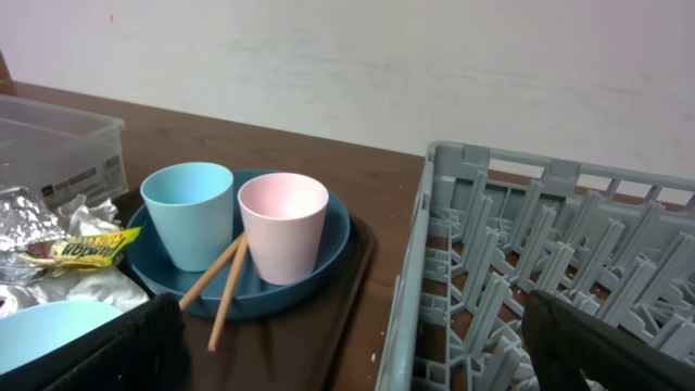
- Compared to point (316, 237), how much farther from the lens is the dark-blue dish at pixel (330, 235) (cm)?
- That's about 6.6 cm.
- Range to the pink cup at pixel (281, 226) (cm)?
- Somewhere near 26.7 cm.
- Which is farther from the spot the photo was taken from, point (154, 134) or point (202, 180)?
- Point (154, 134).
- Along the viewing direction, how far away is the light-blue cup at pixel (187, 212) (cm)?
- The light-blue cup at pixel (187, 212) sits about 27.6 cm away.
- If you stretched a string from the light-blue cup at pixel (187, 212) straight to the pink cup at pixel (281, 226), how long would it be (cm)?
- approx 7.7 cm
